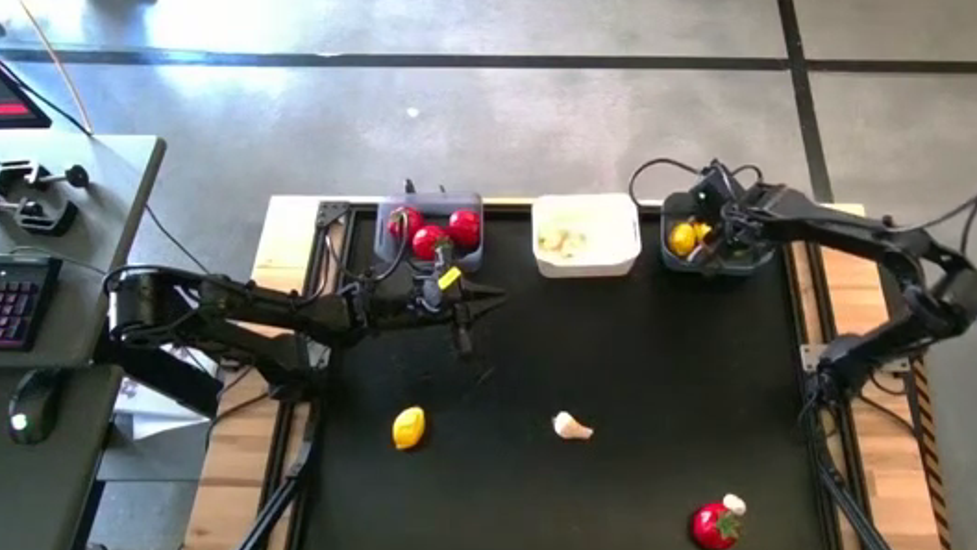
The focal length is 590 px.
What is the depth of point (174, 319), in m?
0.720
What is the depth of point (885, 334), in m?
0.802
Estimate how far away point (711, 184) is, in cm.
87.8
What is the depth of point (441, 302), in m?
0.851
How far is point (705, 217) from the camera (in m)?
0.970
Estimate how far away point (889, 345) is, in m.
0.811
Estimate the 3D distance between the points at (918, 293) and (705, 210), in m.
0.363
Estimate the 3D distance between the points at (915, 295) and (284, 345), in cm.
87.4
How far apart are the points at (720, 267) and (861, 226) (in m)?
0.283
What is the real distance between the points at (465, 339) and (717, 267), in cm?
43.9
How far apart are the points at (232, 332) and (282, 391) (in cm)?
15.9
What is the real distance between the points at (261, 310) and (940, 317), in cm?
82.5
